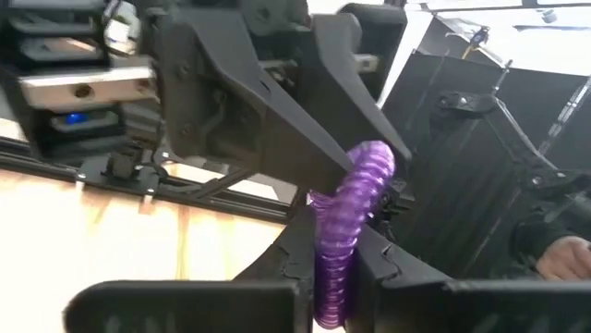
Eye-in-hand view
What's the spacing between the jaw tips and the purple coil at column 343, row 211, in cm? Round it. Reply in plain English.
The straight-line distance between the gripper tips and the purple coil at column 343, row 211 is 3 centimetres.
